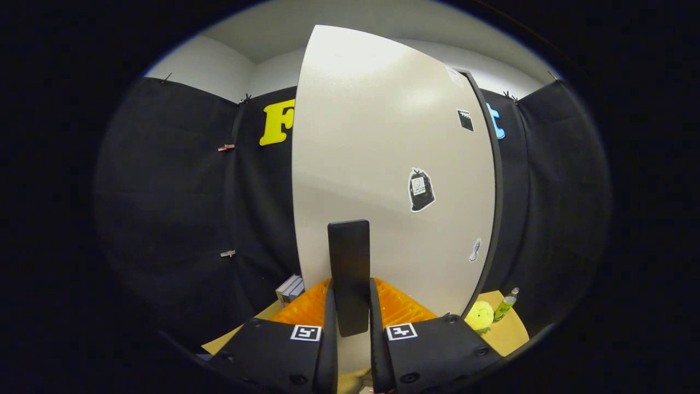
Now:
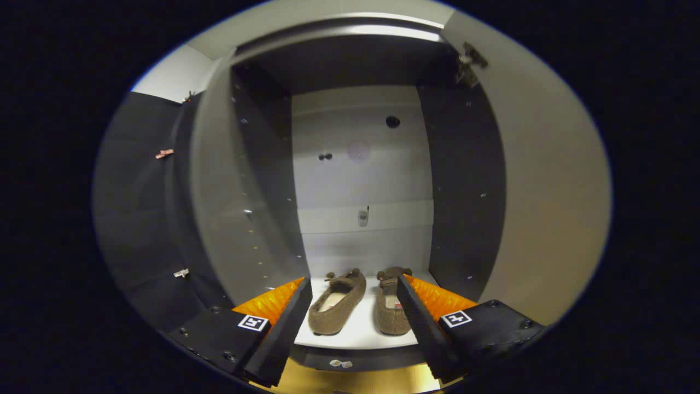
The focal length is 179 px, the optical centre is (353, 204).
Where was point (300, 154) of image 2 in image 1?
hidden
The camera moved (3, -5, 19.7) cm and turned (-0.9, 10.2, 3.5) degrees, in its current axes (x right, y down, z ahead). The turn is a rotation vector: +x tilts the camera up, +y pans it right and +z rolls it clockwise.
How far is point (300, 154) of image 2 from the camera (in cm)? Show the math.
In image 1: hidden, so can't triangulate
Depth by eye ≈ 43.1 cm
